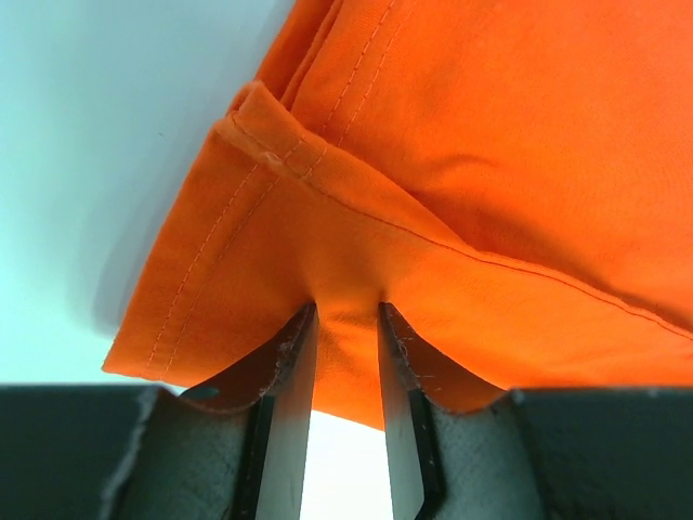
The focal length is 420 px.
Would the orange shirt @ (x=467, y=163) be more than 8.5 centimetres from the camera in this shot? yes
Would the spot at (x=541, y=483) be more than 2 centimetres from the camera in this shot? yes
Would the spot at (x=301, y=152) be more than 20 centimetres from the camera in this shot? no
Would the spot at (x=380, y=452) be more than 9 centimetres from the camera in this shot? yes
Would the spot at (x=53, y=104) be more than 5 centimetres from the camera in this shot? yes
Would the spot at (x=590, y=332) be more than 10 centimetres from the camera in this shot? yes
